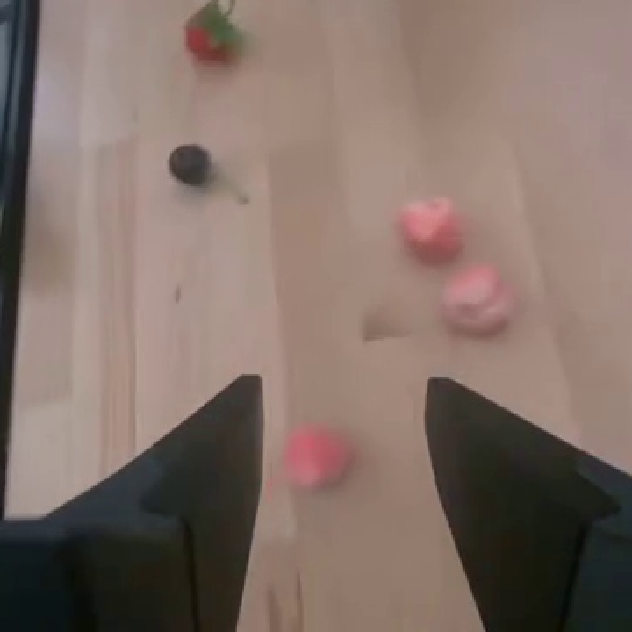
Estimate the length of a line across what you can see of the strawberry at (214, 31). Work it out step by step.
True size ≈ 3.6 cm
Endpoints: (185, 31), (239, 31)
Size in pixels = 239 − 185 = 54 px
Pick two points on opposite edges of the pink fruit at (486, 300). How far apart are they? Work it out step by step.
True size ≈ 3.2 cm
Endpoints: (443, 300), (513, 300)
Size in pixels = 513 − 443 = 70 px
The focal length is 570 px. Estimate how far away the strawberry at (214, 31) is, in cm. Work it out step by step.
Distance = focal length × true size ÷ size in pixels = 570 × 3.6 ÷ 54 = 38.0 cm
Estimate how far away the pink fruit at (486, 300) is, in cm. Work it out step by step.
Distance = focal length × true size ÷ size in pixels = 570 × 3.2 ÷ 70 = 26.1 cm
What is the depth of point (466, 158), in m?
0.32
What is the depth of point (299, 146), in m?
0.35
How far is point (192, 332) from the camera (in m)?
0.34
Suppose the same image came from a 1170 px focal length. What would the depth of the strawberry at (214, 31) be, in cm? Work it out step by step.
Distance = focal length × true size ÷ size in pixels = 1170 × 3.6 ÷ 54 = 78.0 cm
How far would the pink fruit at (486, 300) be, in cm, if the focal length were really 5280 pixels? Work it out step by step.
Distance = focal length × true size ÷ size in pixels = 5280 × 3.2 ÷ 70 = 241.4 cm
